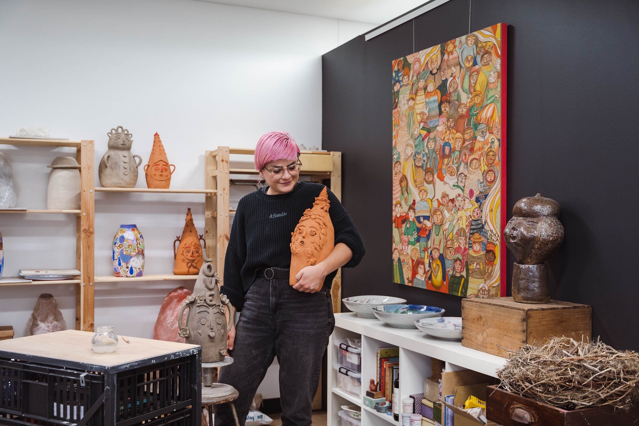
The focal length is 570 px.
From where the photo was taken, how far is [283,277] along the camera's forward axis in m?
1.96

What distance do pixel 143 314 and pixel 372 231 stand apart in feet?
5.05

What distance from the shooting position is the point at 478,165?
2.51 metres

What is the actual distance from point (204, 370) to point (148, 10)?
103 inches

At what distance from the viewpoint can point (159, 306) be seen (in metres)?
3.63

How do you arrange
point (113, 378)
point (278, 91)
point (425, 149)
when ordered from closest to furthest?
point (113, 378), point (425, 149), point (278, 91)

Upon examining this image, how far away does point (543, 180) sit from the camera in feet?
7.27

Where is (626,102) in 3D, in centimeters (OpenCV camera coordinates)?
(103, -37, 189)

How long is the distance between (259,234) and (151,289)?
185 cm

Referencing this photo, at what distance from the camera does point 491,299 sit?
2188 mm

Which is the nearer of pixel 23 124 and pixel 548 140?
pixel 548 140

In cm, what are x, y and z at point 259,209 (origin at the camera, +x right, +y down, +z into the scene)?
(-22, -1, 207)

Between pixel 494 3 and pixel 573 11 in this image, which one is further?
pixel 494 3

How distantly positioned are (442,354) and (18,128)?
269 cm

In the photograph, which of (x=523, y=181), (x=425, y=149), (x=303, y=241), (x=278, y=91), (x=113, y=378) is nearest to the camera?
(x=113, y=378)

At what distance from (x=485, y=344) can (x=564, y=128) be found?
0.87 m

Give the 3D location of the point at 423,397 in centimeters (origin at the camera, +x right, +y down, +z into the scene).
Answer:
(46, 82, 251)

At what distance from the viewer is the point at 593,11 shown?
2.01 meters

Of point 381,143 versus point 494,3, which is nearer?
point 494,3

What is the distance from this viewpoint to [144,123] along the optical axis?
360 centimetres

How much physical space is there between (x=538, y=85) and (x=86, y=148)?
2.36 m

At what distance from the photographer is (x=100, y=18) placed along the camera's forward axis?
3510 mm

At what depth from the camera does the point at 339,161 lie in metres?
3.75
